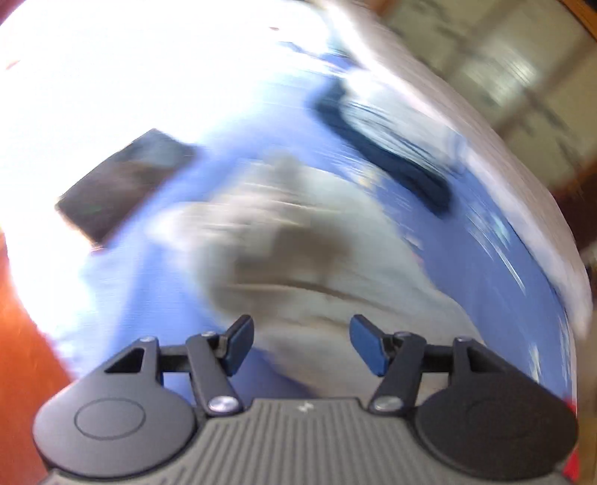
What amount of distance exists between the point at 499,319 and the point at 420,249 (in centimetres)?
24.1

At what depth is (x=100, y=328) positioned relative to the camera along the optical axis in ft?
0.502

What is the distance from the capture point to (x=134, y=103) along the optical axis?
26.3cm

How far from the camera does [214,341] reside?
0.313ft

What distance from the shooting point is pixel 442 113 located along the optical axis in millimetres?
748

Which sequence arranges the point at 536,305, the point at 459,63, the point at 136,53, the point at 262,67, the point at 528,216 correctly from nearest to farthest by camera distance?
the point at 136,53 < the point at 262,67 < the point at 536,305 < the point at 528,216 < the point at 459,63

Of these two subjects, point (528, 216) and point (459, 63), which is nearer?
point (528, 216)

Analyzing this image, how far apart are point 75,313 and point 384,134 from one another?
0.483 m

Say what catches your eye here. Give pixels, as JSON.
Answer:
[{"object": "grey pants", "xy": [298, 254]}]

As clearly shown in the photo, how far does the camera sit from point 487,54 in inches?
52.20

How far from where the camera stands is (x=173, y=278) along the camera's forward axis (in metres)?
0.199

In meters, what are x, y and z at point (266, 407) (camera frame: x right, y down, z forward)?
(-0.009, 0.036, 0.061)

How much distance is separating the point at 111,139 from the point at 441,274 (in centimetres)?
47.2

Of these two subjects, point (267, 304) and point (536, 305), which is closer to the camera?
point (267, 304)

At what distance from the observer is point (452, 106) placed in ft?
3.153

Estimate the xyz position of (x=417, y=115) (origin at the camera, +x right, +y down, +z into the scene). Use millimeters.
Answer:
(223, -282, 471)

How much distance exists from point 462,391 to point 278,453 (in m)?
0.050

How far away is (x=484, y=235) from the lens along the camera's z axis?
22.55 inches
